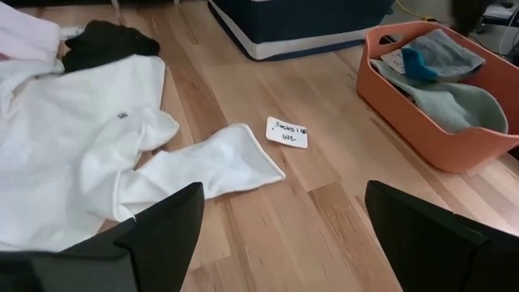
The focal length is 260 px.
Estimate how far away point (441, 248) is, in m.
0.07
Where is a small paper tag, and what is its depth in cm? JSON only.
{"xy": [288, 131], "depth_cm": 31.0}
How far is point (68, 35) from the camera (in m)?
0.39
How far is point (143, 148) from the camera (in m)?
0.26
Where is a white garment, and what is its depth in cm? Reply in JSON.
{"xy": [82, 138], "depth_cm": 26.6}
